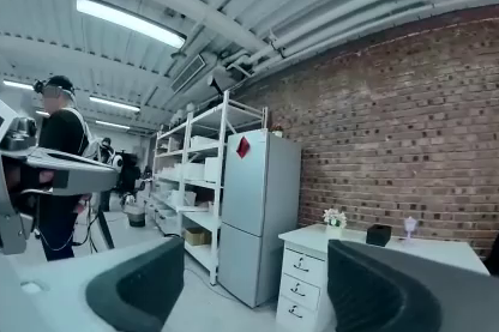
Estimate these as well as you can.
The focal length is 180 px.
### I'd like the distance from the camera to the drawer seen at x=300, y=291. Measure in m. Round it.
1.06

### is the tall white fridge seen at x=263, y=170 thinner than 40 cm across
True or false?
False.

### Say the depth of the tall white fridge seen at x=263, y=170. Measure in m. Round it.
1.41

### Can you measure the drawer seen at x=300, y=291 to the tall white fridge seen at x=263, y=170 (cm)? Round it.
92

